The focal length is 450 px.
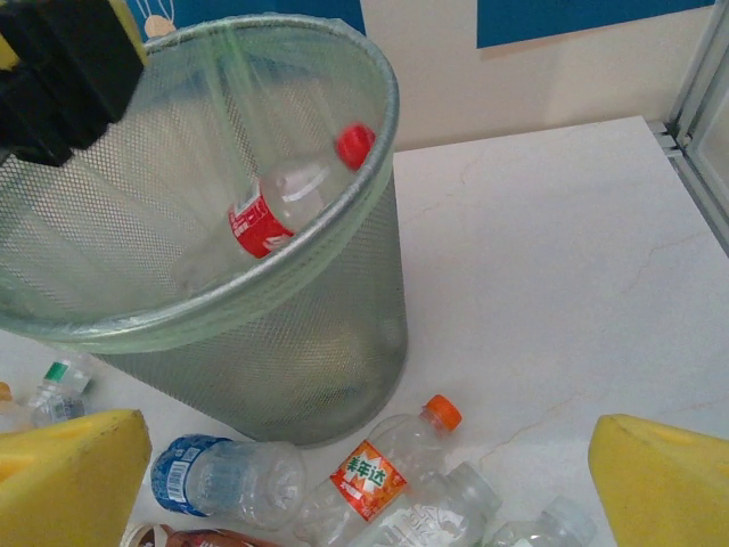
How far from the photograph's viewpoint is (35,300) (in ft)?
0.83

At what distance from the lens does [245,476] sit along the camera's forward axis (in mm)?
350

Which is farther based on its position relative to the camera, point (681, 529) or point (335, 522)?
point (335, 522)

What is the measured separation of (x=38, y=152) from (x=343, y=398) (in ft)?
0.83

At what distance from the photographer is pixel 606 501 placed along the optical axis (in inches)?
3.52

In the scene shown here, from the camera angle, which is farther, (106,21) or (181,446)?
(181,446)

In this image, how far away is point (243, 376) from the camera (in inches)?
10.08

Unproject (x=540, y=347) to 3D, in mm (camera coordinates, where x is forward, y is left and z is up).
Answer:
(429, -171, -71)

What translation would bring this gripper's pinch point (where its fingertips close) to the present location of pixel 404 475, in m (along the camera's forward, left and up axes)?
(0.240, -0.031, -0.118)

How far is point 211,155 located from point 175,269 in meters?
0.11

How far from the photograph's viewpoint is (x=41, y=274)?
0.28m

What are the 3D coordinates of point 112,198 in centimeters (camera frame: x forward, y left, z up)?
(35.3, 19.9, 5.9)

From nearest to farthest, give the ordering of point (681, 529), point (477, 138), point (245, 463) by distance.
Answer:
point (681, 529)
point (245, 463)
point (477, 138)

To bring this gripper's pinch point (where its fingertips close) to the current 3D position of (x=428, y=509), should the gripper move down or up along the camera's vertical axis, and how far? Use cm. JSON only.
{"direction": "down", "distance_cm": 12.7}

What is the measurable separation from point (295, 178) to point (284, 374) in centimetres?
14.2

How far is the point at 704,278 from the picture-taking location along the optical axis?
17.24 inches

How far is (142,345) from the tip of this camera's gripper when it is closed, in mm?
143

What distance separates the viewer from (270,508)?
0.34m

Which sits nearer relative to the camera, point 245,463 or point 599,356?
point 245,463

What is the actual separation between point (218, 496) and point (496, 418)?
241 millimetres

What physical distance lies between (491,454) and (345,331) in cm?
20.0

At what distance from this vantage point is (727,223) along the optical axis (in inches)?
18.97

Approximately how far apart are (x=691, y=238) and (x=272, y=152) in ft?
1.44

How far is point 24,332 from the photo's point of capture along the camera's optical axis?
199 millimetres

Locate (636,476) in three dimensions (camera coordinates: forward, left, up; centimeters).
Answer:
(7.9, -4.9, -3.6)

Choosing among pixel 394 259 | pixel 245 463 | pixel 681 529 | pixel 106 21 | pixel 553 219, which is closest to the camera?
pixel 681 529

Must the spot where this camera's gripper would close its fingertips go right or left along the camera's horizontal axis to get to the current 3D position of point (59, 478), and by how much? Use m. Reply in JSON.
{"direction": "left", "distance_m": 0.048}
